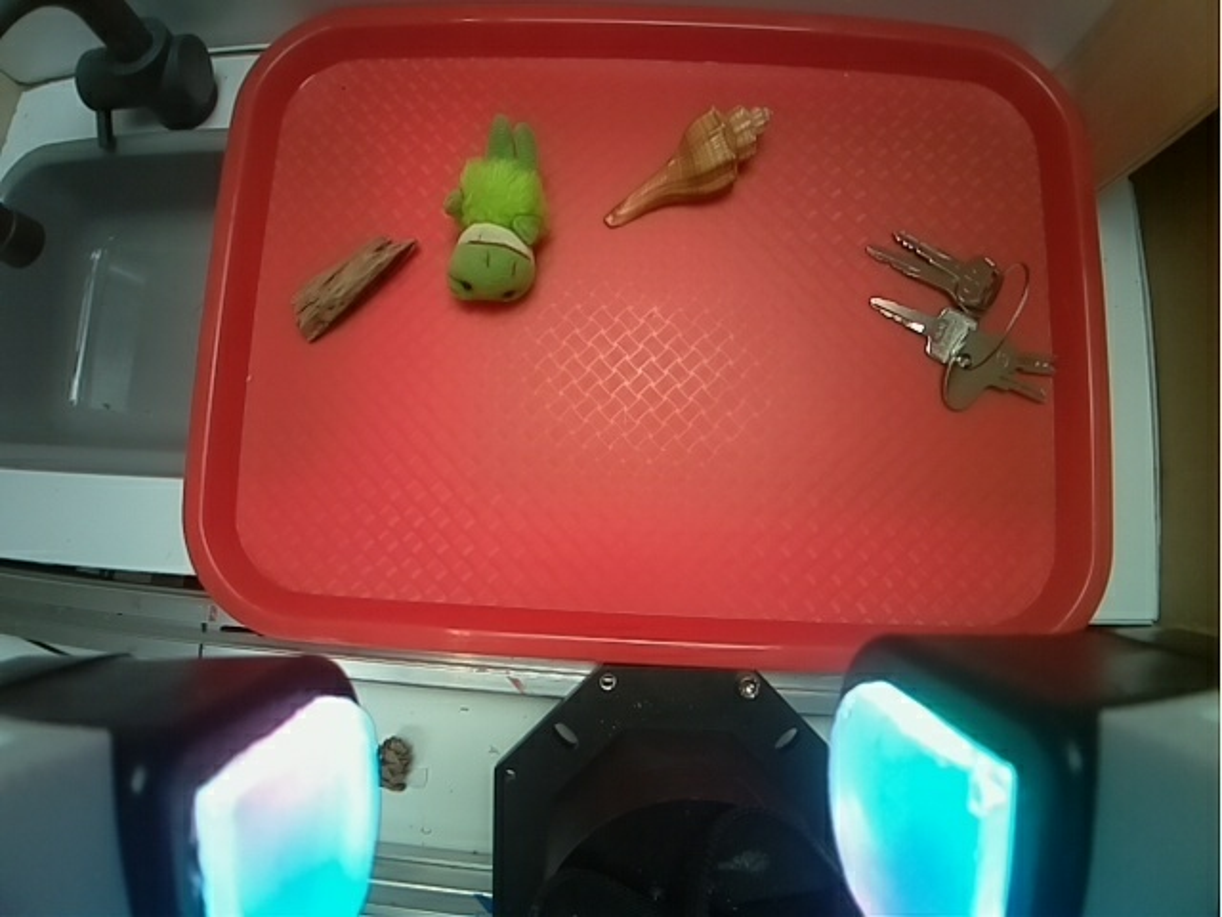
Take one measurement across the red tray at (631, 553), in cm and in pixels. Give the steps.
Actual size ≈ 41.5 cm
Opposite edges: (206, 313), (1104, 356)
Apparent size = √((1104 - 206)² + (356 - 313)²) = 899 px
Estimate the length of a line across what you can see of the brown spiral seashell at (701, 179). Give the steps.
Actual size ≈ 2.6 cm
Opposite edges: (675, 155), (717, 194)
Apparent size = √((717 - 675)² + (194 - 155)²) = 57 px
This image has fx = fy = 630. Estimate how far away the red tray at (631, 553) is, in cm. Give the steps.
Distance from the camera = focal length · actual size / apparent size = 630 · 41.5 / 899 = 29.1 cm
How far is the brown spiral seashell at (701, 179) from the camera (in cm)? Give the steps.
Distance from the camera = focal length · actual size / apparent size = 630 · 2.6 / 57 = 28.7 cm
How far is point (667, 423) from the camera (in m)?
0.285
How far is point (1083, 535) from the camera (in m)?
0.261
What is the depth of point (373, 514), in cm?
28.8
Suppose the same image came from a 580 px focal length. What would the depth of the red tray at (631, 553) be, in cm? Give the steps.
Distance from the camera = focal length · actual size / apparent size = 580 · 41.5 / 899 = 26.8 cm
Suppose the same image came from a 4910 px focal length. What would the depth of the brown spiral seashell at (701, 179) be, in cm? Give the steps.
Distance from the camera = focal length · actual size / apparent size = 4910 · 2.6 / 57 = 224.0 cm
